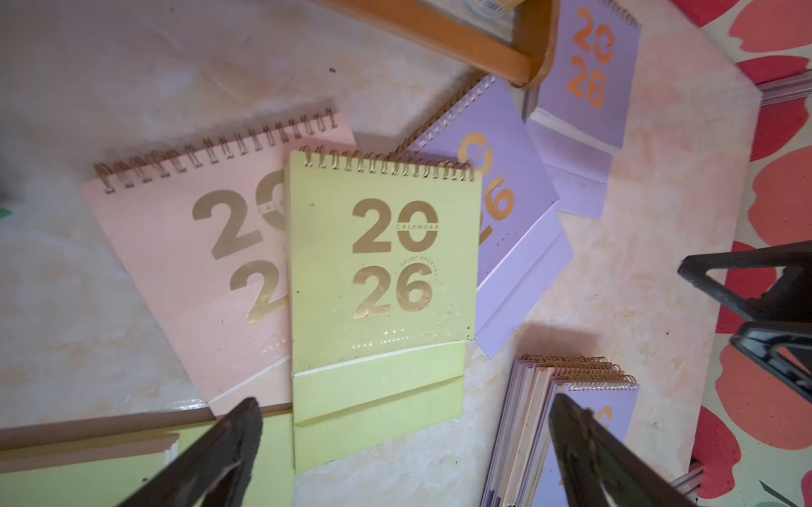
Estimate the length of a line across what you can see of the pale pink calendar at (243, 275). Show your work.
True span ~ 16.8 cm
Edges: (212, 139), (274, 404)
Span in the image = sqrt((274 - 212)**2 + (404 - 139)**2) = 272 px
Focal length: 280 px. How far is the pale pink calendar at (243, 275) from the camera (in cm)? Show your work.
Depth = focal length * true span / span in the image = 280 * 16.8 / 272 = 17.3 cm
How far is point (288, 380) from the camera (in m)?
0.20
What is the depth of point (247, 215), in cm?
18.0
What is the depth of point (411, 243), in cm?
21.7
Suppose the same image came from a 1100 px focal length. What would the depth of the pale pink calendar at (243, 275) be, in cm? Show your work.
Depth = focal length * true span / span in the image = 1100 * 16.8 / 272 = 67.9 cm
